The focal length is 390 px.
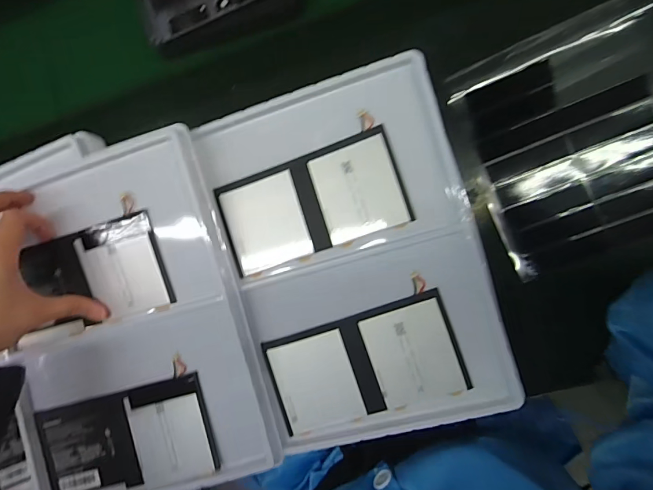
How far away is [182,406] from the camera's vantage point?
1.207ft

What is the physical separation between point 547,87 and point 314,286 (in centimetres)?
26.1

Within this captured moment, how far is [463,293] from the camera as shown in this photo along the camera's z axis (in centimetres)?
34.3

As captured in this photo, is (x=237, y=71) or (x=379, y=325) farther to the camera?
(x=237, y=71)

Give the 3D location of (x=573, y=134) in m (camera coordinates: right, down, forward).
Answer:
(0.211, -0.094, 0.331)

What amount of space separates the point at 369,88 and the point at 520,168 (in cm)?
15.2

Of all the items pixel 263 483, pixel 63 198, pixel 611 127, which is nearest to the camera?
pixel 611 127

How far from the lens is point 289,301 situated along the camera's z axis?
378 millimetres

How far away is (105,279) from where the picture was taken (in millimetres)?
376

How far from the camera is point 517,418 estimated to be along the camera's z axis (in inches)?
16.71

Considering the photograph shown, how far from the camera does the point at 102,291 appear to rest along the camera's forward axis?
14.87 inches

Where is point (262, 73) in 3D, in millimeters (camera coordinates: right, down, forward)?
(-71, -191, 436)

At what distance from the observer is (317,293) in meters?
0.373

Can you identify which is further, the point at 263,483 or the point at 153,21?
the point at 263,483

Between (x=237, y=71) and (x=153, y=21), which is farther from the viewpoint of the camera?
(x=237, y=71)

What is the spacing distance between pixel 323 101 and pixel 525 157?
186 millimetres

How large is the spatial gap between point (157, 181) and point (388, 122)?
0.710 feet

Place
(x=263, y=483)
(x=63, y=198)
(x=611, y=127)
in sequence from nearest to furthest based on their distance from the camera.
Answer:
(x=611, y=127)
(x=63, y=198)
(x=263, y=483)

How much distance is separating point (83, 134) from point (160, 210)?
127mm

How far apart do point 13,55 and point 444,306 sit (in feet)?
2.258

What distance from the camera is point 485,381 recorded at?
13.46 inches

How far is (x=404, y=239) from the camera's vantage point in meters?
0.354

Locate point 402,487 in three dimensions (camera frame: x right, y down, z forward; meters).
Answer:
(0.068, 0.216, 0.354)
